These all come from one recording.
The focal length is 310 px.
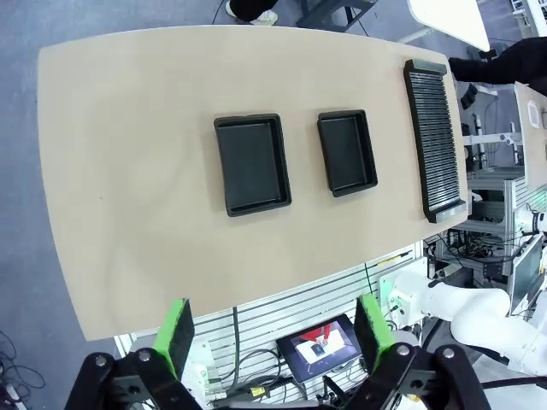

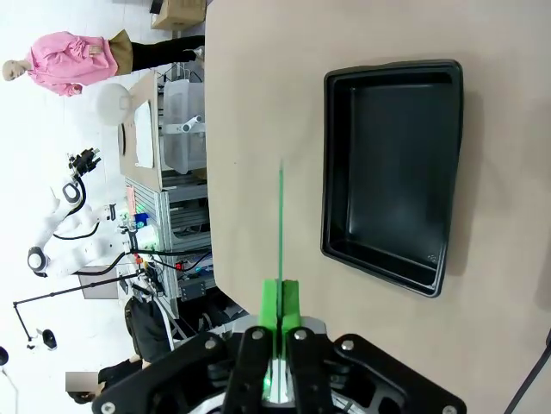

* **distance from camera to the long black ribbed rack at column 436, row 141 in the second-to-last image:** 82.9cm.
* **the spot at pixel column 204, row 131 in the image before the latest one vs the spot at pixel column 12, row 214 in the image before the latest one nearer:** The spot at pixel column 204, row 131 in the image before the latest one.
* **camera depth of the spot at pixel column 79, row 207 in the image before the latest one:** 49.3cm.
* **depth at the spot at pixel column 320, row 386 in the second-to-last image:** 92.1cm.
